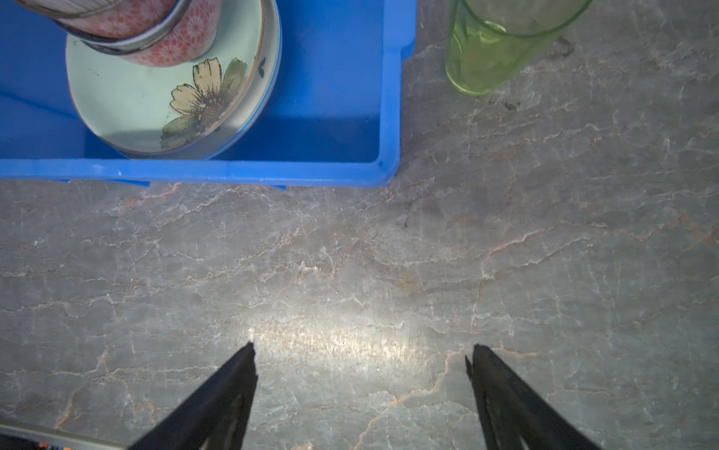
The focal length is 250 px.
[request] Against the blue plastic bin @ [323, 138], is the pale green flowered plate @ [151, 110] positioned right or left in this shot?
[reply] left
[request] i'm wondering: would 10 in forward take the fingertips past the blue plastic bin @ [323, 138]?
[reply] yes
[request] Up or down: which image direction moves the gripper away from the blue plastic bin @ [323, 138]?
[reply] down
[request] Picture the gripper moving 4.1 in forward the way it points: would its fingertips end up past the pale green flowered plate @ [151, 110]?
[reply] no
